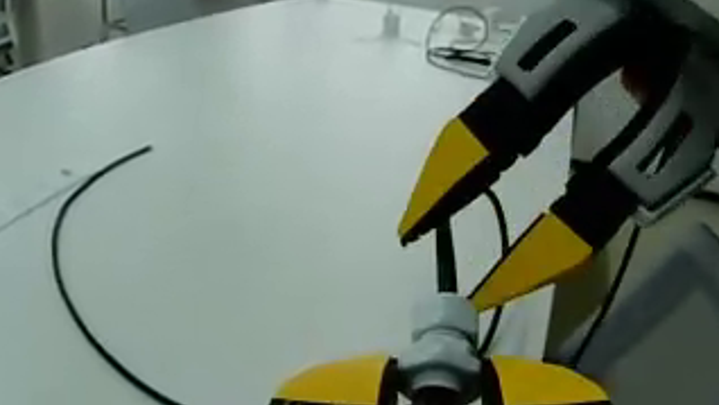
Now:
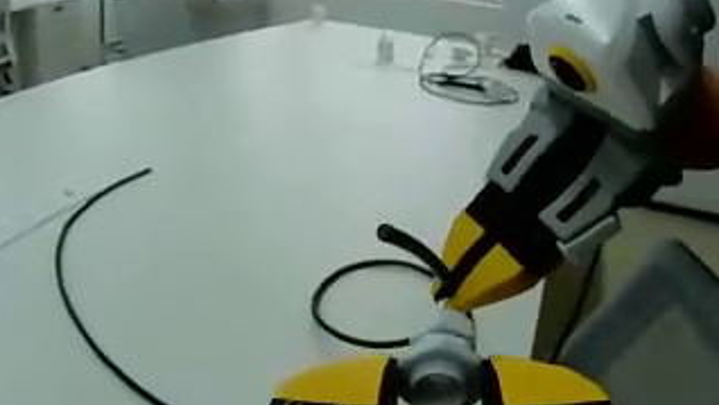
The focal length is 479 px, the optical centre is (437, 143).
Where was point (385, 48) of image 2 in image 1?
[391, 22]
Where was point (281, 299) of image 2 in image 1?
[285, 283]
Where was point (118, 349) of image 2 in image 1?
[116, 338]
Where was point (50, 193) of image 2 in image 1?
[48, 174]
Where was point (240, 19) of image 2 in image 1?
out of view
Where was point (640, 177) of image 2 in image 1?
moved
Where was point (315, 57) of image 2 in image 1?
[320, 32]
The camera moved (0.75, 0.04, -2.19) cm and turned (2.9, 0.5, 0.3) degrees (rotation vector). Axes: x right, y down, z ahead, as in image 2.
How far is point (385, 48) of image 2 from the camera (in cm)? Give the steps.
Same point in image 1: (391, 22)
Lens distortion: small
Corrected for the turn = (391, 22) rotated by (-2.9, -0.5, -0.3) degrees = (387, 48)
Shift in x = 387 - 385 = 2 px, too small to triangulate
Depth by eye ~ 157.2 cm
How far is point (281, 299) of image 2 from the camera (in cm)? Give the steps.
Same point in image 1: (285, 283)
Lens distortion: too large to triangulate
Depth by eye ~ 43.7 cm
